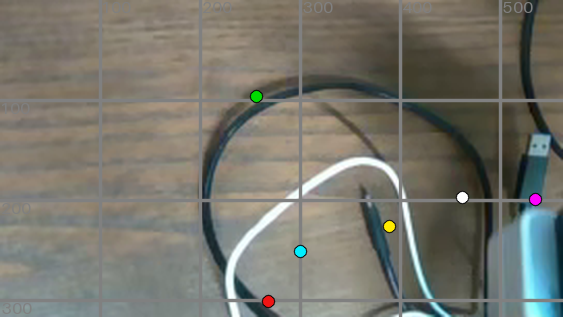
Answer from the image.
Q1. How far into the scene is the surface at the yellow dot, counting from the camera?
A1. Approximately 357 mm

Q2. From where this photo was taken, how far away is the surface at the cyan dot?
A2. Approximately 343 mm

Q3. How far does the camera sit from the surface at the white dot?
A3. Approximately 368 mm

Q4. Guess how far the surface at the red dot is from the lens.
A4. Approximately 337 mm

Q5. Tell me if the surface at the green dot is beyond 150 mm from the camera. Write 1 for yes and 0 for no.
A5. 1

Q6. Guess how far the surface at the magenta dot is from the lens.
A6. Approximately 362 mm

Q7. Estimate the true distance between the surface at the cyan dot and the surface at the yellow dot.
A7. Approximately 51 mm

